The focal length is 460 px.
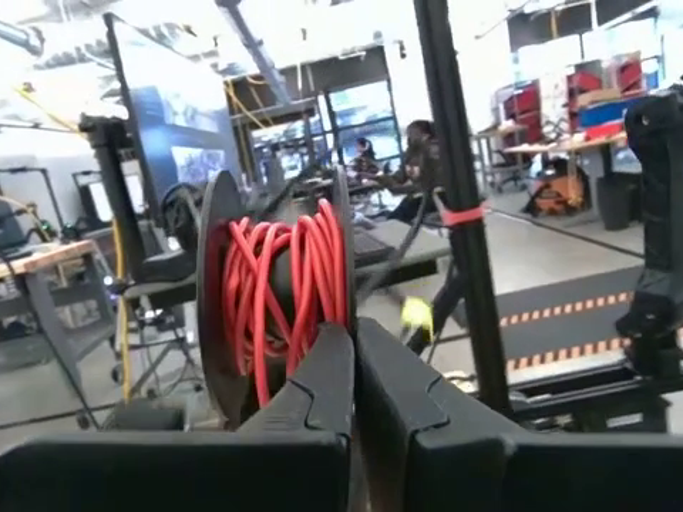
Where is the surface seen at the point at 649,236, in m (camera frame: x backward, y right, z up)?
(-0.664, 0.426, 0.026)

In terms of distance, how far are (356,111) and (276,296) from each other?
5.713 m

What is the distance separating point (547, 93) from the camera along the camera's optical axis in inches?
211.53

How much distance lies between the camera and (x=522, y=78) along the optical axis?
5689mm

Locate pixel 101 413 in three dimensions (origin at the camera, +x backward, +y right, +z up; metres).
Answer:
(-2.688, -1.456, -0.955)

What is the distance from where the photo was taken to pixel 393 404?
0.070 meters

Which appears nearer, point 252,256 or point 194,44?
point 252,256

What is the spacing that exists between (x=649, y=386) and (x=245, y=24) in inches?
209.90

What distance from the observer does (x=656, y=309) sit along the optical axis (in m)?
0.655

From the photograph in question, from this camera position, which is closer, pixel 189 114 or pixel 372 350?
pixel 372 350

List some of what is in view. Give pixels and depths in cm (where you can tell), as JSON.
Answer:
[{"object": "thin red cord", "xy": [281, 292]}, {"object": "small round black disc", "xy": [212, 290], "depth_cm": 12.4}]

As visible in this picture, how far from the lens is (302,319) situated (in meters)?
0.118

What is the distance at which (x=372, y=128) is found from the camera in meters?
5.567

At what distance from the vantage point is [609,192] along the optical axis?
436.2 centimetres

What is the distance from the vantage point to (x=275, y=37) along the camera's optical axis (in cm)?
552.6

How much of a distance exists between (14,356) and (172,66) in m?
2.977

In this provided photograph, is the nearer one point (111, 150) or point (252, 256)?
point (252, 256)

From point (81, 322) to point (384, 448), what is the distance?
389.9cm
